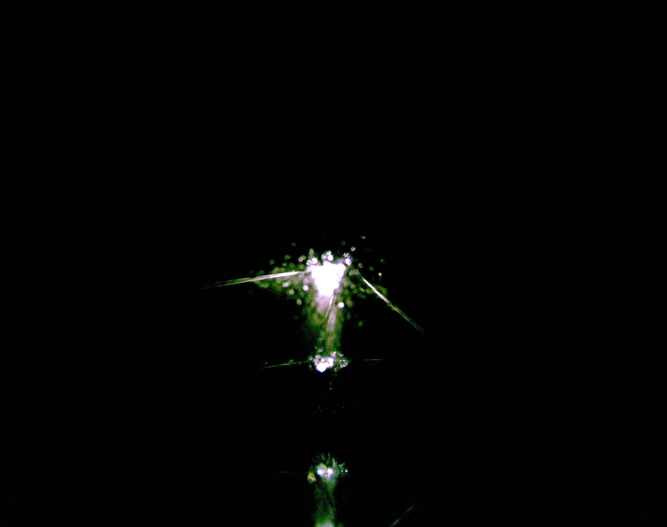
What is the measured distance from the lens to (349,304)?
938 cm

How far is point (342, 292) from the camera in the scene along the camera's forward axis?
514 inches

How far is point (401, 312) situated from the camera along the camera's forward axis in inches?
293

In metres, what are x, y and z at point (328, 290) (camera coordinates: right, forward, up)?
(-0.51, 14.08, -1.60)

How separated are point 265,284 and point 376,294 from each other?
9884 millimetres

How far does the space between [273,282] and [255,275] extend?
142 ft

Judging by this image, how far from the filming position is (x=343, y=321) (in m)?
6.67

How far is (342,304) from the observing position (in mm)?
9332

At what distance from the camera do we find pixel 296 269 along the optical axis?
3104 cm

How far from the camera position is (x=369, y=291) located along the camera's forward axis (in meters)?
13.6

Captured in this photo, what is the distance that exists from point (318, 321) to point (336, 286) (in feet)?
34.7

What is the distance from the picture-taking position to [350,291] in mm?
13811

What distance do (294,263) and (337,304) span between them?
2277 centimetres

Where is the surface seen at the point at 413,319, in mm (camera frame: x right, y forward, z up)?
(1868, 6168, -1396)

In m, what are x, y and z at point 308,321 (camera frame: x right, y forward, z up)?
(-0.78, 6.61, -1.56)

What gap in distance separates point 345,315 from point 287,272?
24.5 metres

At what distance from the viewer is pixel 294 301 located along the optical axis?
9.92m
